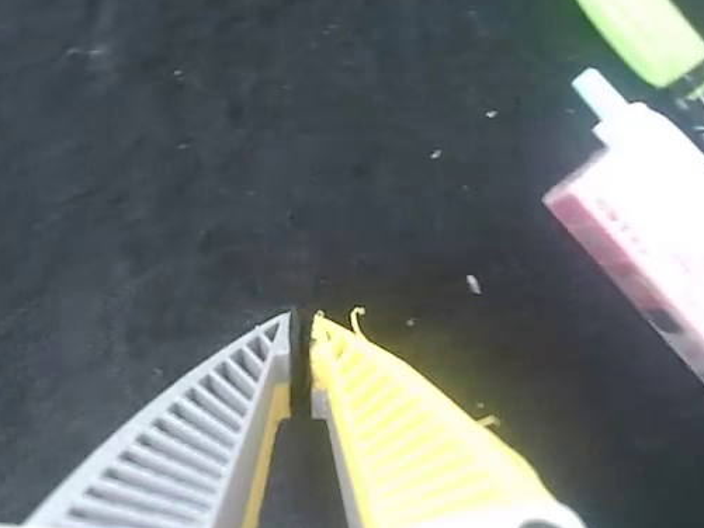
Pixel column 242, row 24 is at a depth of 17 cm.
The camera sees pixel column 42, row 138 at a depth of 17 cm.
In camera coordinates, pixel column 486, row 106 has a depth of 16 cm.
The distance between the lens and pixel column 173, row 242 is 17 cm.
Pixel column 547, row 141 lies at roughly 16 cm from the camera.
